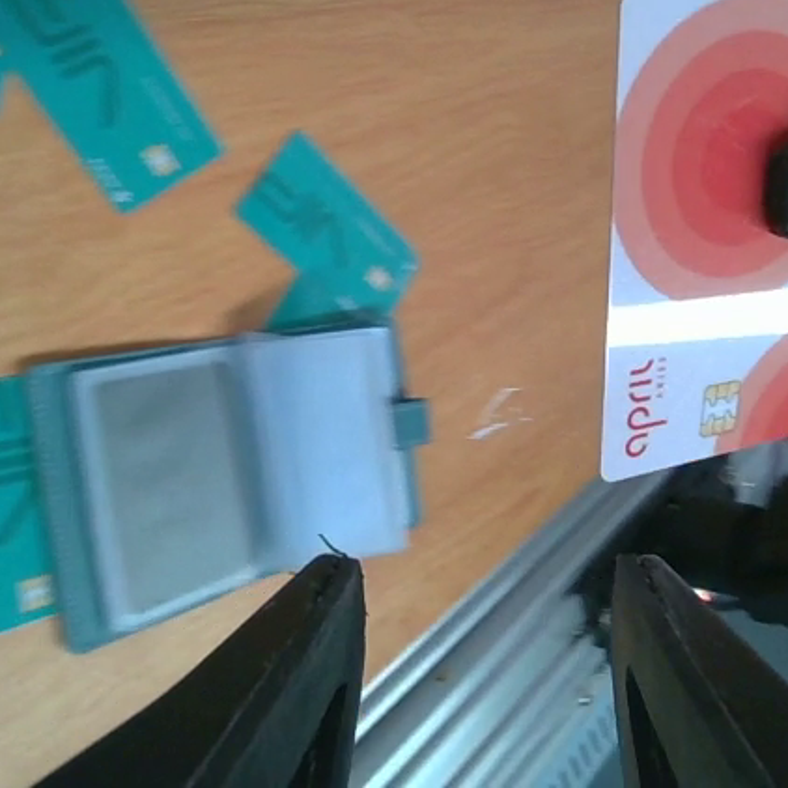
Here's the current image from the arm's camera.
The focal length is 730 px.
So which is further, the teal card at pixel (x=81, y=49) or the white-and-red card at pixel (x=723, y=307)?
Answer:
teal card
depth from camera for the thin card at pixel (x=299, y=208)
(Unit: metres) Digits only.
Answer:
0.332
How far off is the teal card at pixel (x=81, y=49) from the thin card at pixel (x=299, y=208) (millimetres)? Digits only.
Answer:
103
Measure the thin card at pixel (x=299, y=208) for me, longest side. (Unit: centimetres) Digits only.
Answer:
8.9
